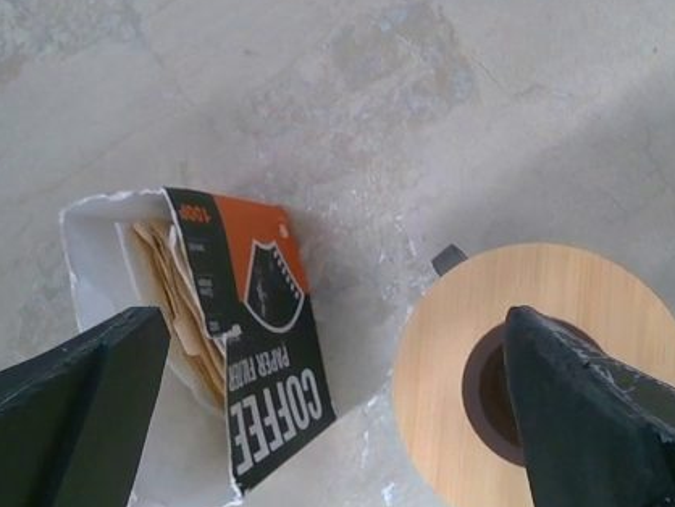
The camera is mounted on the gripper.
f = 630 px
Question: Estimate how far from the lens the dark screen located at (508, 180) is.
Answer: I'd need a view that shows the dark screen, and this one doesn't.

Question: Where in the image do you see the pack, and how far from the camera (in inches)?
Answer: (251, 307), 12.1 inches

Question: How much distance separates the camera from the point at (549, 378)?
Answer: The point at (549, 378) is at a depth of 4.4 inches.

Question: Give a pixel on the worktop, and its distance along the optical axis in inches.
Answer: (485, 33), 14.0 inches

